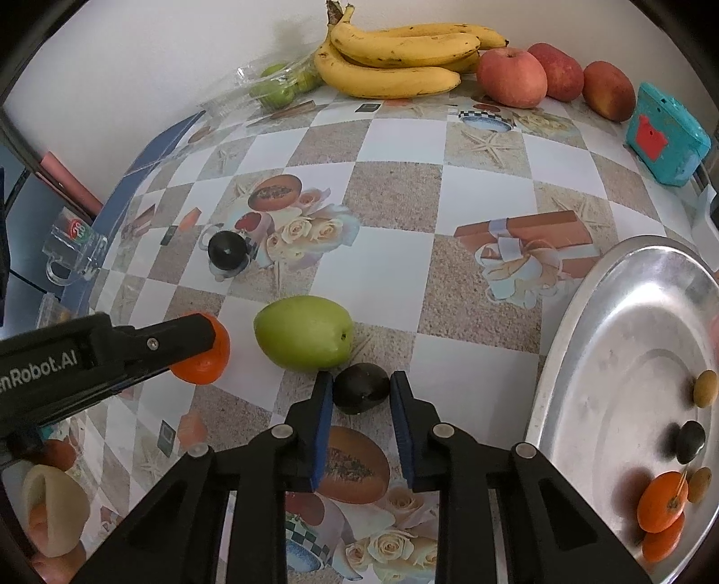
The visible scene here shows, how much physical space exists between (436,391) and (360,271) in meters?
0.08

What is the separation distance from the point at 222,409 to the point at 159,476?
94mm

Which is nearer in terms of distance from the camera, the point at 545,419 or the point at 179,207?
the point at 545,419

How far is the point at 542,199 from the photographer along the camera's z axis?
0.14 metres

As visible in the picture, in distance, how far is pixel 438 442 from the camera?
7.2cm

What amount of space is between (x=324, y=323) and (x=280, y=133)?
9.31 inches

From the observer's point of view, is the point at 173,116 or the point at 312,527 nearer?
the point at 312,527

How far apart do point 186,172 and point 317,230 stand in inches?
9.61

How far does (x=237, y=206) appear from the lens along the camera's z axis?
0.21m

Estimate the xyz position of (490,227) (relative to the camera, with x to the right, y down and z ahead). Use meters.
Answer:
(0.079, -0.048, 0.146)

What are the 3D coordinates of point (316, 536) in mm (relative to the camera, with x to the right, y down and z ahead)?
(-22, 120, 108)

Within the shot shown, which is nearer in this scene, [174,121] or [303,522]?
[303,522]

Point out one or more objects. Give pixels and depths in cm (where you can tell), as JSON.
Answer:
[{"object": "small dark fruit", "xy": [360, 393], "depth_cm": 11.4}, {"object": "mango", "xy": [303, 333], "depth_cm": 11.6}, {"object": "steel tray", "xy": [583, 359], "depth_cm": 10.4}, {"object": "teal box", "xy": [665, 134]}]

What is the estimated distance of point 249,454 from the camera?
0.218 ft

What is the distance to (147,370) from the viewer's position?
0.259ft

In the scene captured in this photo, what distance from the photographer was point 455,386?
12.4cm

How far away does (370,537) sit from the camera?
10.3 cm

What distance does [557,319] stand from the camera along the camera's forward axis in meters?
0.12
